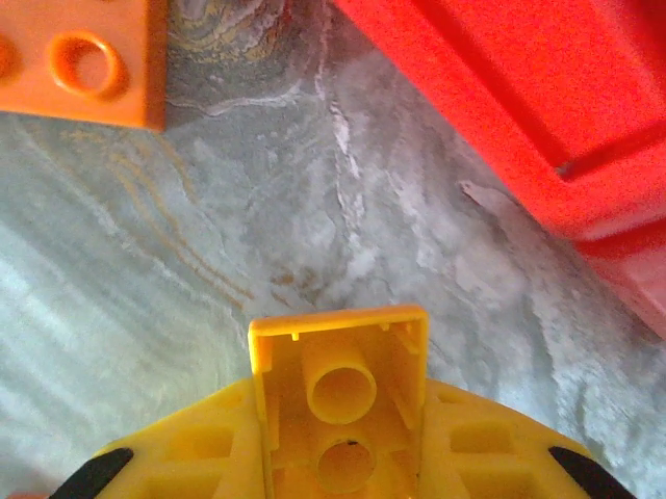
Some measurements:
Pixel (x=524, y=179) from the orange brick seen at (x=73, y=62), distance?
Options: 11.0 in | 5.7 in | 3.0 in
3.0 in
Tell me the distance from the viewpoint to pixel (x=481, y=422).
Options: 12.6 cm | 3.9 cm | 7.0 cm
7.0 cm
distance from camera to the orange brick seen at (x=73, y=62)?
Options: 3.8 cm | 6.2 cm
6.2 cm
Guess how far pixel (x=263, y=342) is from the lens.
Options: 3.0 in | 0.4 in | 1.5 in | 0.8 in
3.0 in
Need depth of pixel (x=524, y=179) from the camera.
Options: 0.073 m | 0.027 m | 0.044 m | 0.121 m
0.073 m
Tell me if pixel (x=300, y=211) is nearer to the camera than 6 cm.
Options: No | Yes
No
